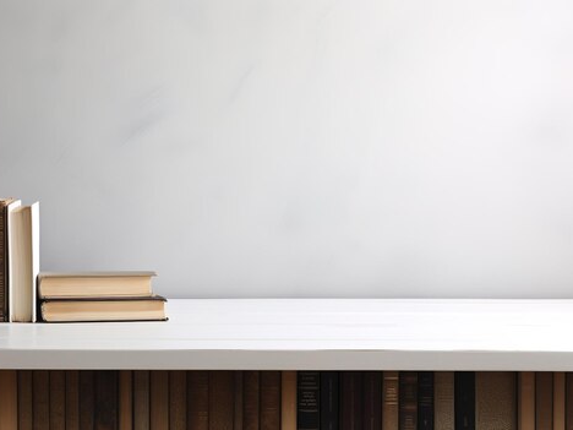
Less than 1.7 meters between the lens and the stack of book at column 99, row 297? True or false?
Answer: false
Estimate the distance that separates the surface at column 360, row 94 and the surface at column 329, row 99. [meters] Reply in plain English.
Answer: Approximately 0.06 meters.
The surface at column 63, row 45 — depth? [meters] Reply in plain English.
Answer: Approximately 2.81 meters.
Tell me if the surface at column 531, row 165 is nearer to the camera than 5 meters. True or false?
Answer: true
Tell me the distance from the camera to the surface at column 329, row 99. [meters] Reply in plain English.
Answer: I'd estimate 2.83 meters.
